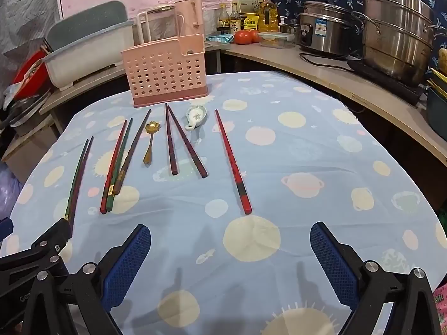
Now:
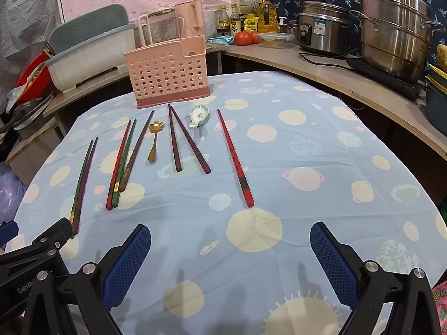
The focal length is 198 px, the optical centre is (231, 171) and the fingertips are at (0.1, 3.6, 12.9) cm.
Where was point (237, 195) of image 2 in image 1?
[235, 202]
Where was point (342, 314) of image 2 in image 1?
[340, 323]
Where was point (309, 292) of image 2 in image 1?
[306, 303]
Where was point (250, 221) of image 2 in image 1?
[247, 229]
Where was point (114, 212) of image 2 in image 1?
[108, 216]
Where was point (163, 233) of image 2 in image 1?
[158, 239]
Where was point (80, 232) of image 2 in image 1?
[74, 235]
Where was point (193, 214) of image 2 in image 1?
[189, 220]
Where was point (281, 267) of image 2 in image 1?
[278, 278]
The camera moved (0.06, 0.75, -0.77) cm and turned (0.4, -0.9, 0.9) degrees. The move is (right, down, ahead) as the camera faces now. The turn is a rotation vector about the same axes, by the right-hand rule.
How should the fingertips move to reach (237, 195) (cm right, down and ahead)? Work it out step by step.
Match in image 1: (235, 202)
Lens distortion: small
Without the rotation = (235, 202) rotated by (-0.4, 0.9, -0.9) degrees = (239, 203)
Shift in y = 203 - 195 = 8 px, too small to triangulate
Depth by eye ~ 22.0 cm
Right of the camera = (x - centre x) * depth / focal length = (237 - 231) * 22.0 / 198 = 0.7 cm
Down from the camera = (y - centre y) * depth / focal length = (195 - 171) * 22.0 / 198 = 2.7 cm
From the fingertips = (right, down, depth) - fingertips = (0.7, 2.7, 22.0) - (0.1, 3.6, 12.9) = (0.6, -0.9, 9.1) cm
Is that point where the fingertips would close? no
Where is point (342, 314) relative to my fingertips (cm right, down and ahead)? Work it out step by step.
Match in image 1: (340, 323)
Lens distortion: too large to triangulate
Depth by eye ~ 11.5 cm
Right of the camera ~ 9.5 cm
Down from the camera ~ 12.1 cm
From the fingertips = (right, down, depth) - fingertips = (9.5, 12.1, 11.5) - (0.1, 3.6, 12.9) = (9.4, 8.5, -1.4) cm
Is that point where the fingertips would close? no
